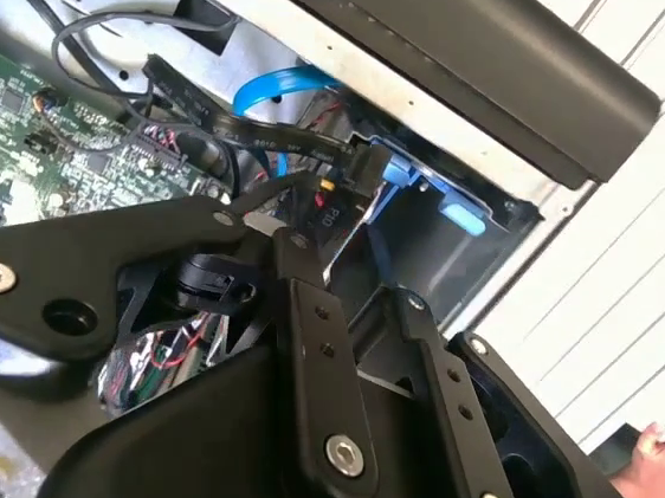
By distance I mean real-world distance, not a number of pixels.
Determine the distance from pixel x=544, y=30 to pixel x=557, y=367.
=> 12.5 inches
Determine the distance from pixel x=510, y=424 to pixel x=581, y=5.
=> 10.6 inches
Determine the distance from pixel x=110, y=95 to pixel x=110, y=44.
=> 1.2 inches
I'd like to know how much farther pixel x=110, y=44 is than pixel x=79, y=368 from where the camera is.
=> 8.2 inches
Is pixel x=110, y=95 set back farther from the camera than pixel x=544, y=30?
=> Yes
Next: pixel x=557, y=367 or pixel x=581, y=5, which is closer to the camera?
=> Pixel x=581, y=5
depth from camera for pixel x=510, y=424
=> 4.0 inches
